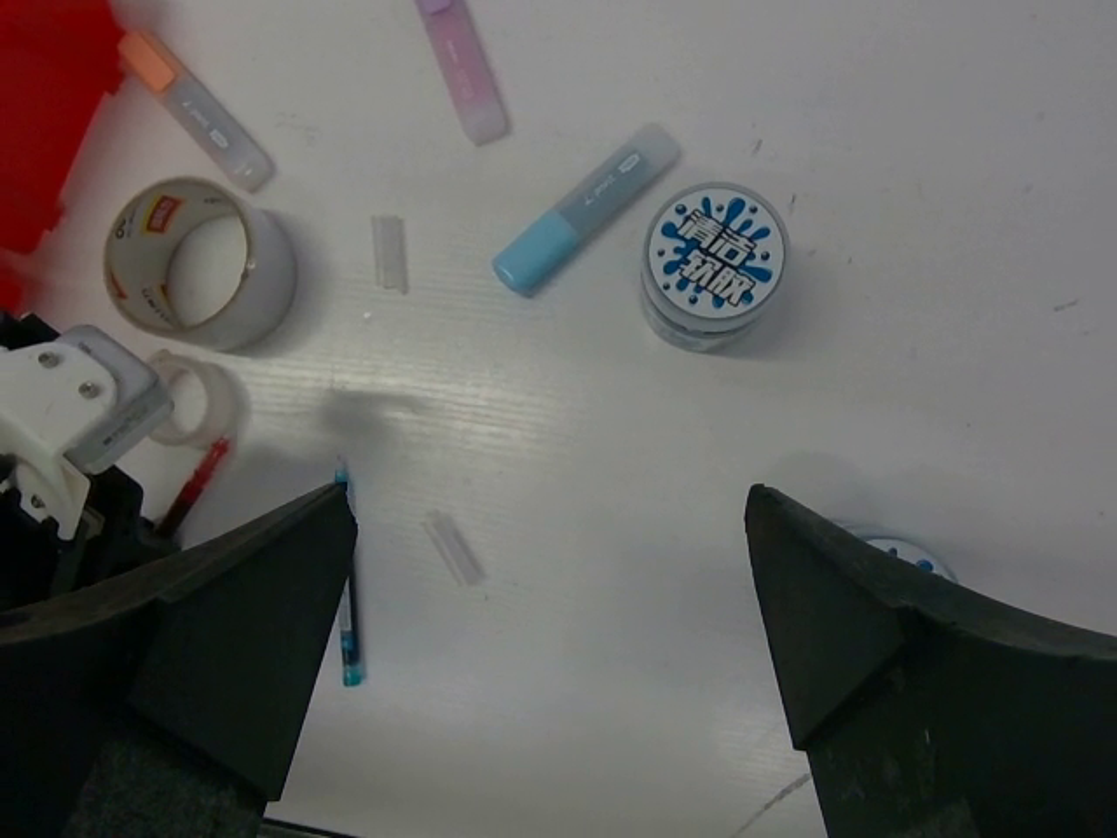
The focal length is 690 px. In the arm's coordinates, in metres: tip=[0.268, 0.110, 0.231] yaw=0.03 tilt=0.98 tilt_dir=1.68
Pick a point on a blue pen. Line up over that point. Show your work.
Blue pen: pixel (555, 236)
Spot straight below the gripper: (611, 492)
Gap right in the image ≈ -0.028 m
Gap up in the image ≈ 0.134 m
Image right, in the arm's axes = (cos(yaw), sin(yaw)) = (cos(0.03), sin(0.03)) = (1.000, 0.030)
Image up, in the arm's axes = (-sin(yaw), cos(yaw)) = (-0.030, 1.000)
Move = gap right · image right + gap up · image up = -0.028 · (1.000, 0.030) + 0.134 · (-0.030, 1.000) = (-0.032, 0.133) m
Target = tip + move = (0.268, 0.110) + (-0.032, 0.133) = (0.236, 0.243) m
Distance to move = √((-0.032)² + 0.133²) = 0.137 m
Already lined up (within 0.02 m)? 0.137 ≥ 0.02, so no
